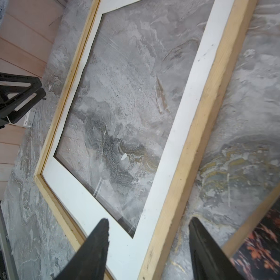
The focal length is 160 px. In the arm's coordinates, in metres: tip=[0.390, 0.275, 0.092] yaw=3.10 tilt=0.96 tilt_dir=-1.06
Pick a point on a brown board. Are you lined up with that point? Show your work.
Brown board: pixel (271, 200)
Spot straight below the gripper: (192, 212)
Offset right in the picture ≈ 0.064 m
Offset up in the picture ≈ 0.012 m
Picture right, in the arm's axes = (cos(yaw), sin(yaw)) = (cos(3.10), sin(3.10)) = (-0.999, 0.042)
Picture up, in the arm's axes = (-sin(yaw), cos(yaw)) = (-0.042, -0.999)
Move = offset right × picture right + offset up × picture up = 0.064 × (-0.999, 0.042) + 0.012 × (-0.042, -0.999) = (-0.064, -0.009) m
Goal = tip + move = (0.390, 0.275) + (-0.064, -0.009) = (0.326, 0.266) m
Distance to move = √((-0.064)² + (-0.009)²) = 0.065 m
Lined up (within 0.02 m)? 0.065 ≥ 0.02, so no
